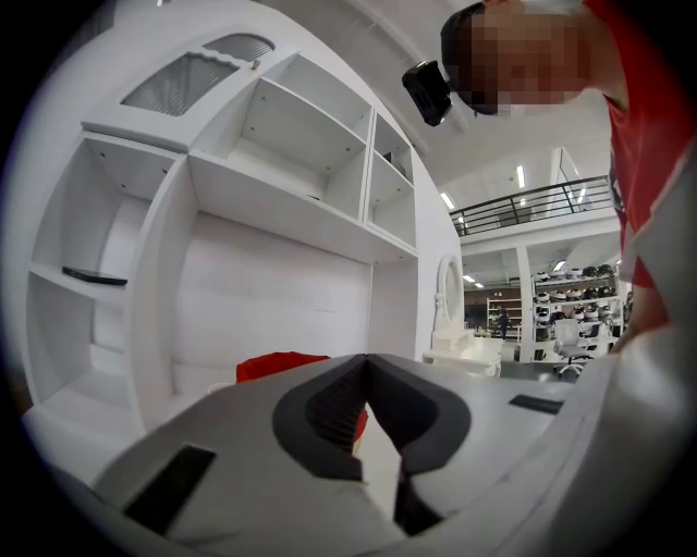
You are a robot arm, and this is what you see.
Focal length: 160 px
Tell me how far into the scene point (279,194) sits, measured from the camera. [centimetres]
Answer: Approximately 27.6 cm
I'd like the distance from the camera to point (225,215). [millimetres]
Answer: Approximately 356 mm
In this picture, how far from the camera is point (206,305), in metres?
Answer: Approximately 0.330 m
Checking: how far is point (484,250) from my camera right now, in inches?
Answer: Approximately 102.2 in
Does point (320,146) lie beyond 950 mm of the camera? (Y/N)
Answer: N
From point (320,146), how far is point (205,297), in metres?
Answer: Approximately 0.561 m
